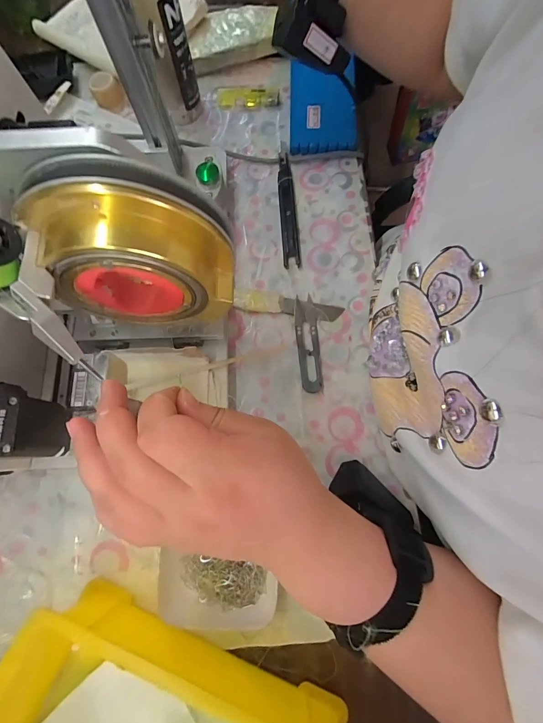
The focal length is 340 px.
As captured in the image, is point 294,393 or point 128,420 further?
point 294,393

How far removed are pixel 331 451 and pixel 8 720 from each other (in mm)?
296

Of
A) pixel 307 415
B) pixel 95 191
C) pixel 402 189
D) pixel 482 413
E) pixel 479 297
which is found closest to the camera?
pixel 95 191

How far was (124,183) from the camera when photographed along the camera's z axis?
0.15 meters

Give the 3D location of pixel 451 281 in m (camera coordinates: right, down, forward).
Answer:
(0.121, -0.054, 0.225)

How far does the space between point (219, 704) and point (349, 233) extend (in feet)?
1.35

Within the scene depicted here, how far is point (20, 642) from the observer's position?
0.22 m

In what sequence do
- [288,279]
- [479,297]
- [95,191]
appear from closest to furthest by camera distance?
[95,191] → [479,297] → [288,279]

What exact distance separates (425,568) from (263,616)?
5.46 inches

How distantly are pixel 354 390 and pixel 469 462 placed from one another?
140mm

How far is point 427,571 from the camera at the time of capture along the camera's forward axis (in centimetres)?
21.0

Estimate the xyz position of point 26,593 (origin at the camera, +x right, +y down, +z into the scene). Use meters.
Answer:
(-0.210, 0.199, 0.288)

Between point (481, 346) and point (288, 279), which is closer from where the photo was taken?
point (481, 346)

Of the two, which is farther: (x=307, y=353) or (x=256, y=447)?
(x=307, y=353)

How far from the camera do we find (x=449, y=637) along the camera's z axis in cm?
21.7

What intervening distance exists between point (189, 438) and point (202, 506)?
0.03m

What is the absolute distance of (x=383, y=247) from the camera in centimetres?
43.4

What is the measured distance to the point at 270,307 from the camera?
349 mm

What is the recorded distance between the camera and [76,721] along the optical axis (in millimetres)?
259

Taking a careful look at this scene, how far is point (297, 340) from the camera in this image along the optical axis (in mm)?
337

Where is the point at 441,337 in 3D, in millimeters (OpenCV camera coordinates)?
(114, -16, 227)

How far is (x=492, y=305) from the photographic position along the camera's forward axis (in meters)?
0.20

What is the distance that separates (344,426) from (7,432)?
10.37 inches
